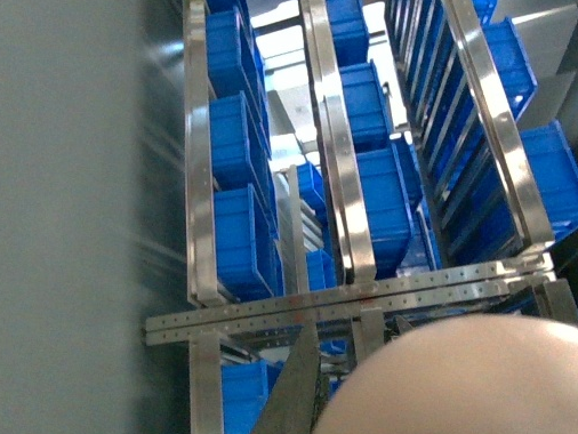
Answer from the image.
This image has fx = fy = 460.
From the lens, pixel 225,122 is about 1.853 metres away.
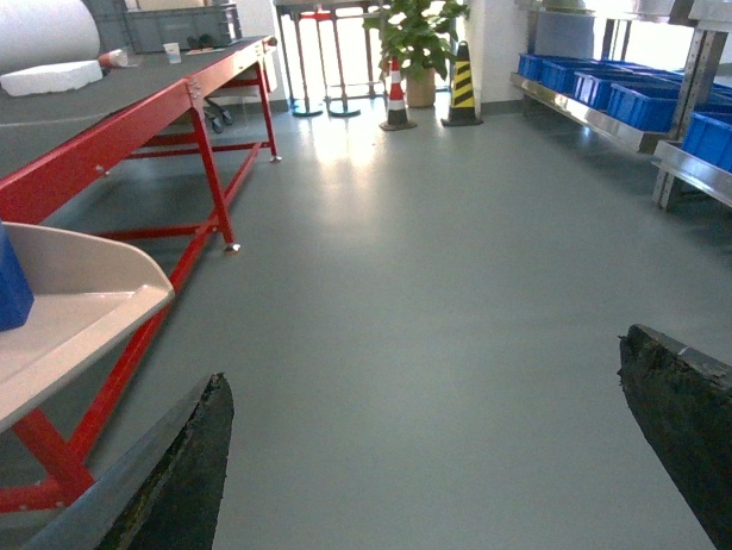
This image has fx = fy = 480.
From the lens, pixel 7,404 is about 0.227 metres away.
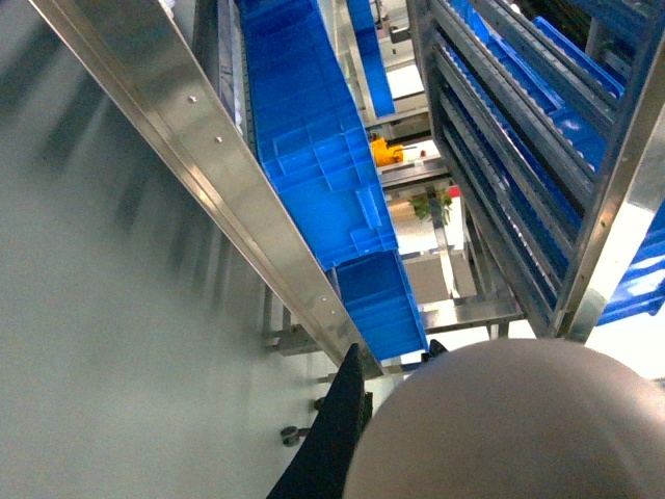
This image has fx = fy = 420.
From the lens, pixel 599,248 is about 0.718 metres away.
